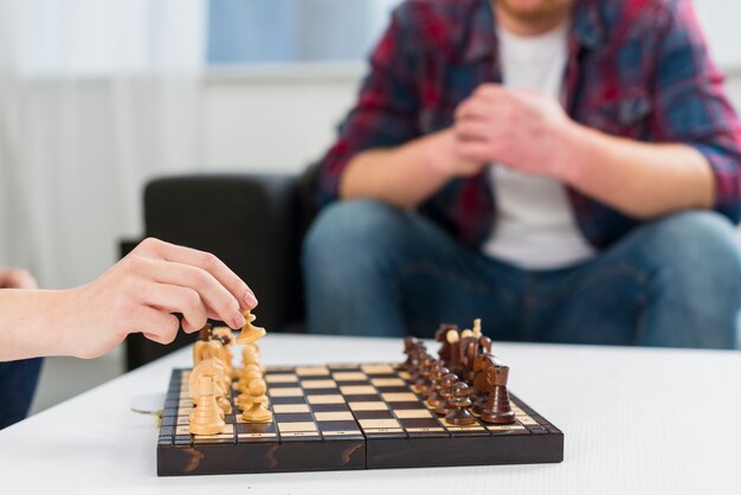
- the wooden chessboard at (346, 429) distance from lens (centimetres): 120
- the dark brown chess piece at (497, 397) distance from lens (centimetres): 124
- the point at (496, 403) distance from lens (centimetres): 123
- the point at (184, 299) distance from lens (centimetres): 121
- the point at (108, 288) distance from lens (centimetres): 122
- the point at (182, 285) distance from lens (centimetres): 122
